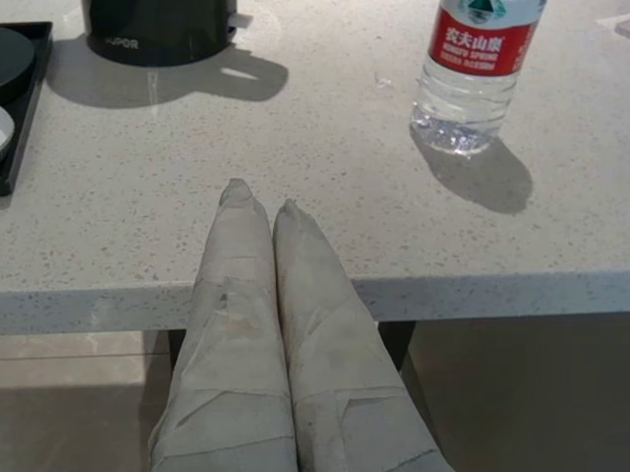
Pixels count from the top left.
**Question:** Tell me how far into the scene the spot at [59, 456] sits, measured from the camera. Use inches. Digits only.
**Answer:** 43.3

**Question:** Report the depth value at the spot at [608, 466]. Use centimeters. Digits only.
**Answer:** 66.2

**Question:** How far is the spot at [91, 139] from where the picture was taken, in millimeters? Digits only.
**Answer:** 408

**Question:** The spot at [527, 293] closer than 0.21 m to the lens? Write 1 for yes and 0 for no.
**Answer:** 0

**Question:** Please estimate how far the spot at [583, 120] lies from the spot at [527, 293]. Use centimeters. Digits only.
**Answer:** 18.8

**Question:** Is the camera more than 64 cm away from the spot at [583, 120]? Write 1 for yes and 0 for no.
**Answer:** 0

